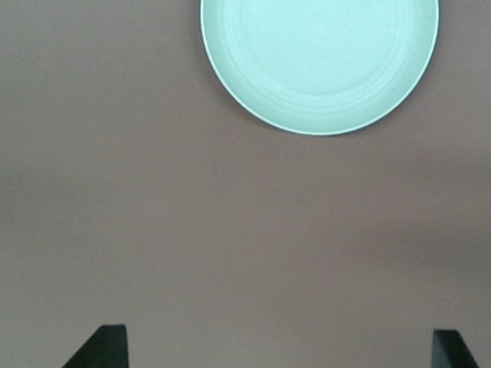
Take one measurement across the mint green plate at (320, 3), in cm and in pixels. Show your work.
Physical span ≈ 22.6 cm
Edge pixels: (201, 12), (438, 12)
Apparent span = 438 - 201 = 237 px
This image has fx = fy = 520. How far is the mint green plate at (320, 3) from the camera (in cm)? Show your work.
Depth = focal length × physical span / apparent span = 520 × 22.6 / 237 = 49.6 cm
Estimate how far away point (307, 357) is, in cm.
60.3
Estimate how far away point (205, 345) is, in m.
0.595
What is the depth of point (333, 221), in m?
0.564
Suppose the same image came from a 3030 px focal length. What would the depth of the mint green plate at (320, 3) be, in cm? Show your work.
Depth = focal length × physical span / apparent span = 3030 × 22.6 / 237 = 288.9 cm
